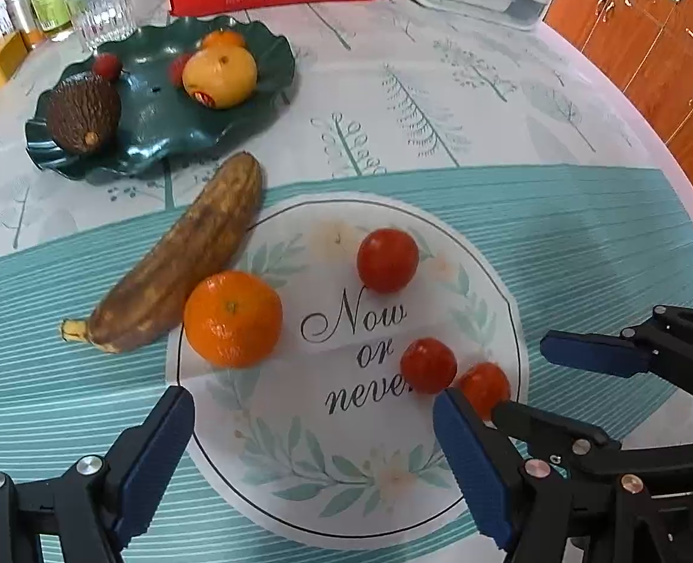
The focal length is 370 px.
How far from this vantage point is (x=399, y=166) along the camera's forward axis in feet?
0.828

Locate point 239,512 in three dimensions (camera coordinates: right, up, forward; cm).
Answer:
(-4.8, -11.0, 14.3)

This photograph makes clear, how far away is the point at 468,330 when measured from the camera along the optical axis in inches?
8.00

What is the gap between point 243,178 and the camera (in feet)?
0.638

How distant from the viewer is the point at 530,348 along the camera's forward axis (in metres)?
0.204

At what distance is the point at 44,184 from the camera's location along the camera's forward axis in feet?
0.679

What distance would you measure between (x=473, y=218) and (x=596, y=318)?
12.0 cm

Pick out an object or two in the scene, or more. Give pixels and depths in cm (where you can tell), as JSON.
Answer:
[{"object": "tangerine", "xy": [233, 319], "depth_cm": 15.0}, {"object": "browned banana", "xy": [187, 250], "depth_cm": 16.4}, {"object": "glass", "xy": [100, 15]}, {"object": "avocado", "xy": [84, 115], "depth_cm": 18.1}, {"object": "dark green leaf-shaped plate", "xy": [157, 131], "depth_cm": 23.4}]

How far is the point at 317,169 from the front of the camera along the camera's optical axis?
240mm

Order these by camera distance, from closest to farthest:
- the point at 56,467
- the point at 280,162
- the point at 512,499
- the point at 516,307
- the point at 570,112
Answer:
the point at 512,499, the point at 56,467, the point at 516,307, the point at 280,162, the point at 570,112

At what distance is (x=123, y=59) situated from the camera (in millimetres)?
272

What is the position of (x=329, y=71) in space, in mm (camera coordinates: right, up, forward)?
(-11, 195, 300)

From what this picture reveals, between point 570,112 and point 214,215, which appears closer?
point 214,215

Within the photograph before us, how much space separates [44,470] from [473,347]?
25.4 cm

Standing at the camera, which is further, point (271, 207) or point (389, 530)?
point (271, 207)

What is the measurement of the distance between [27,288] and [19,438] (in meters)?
0.098

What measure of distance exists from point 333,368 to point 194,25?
0.366 meters

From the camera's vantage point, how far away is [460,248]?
22.8 centimetres
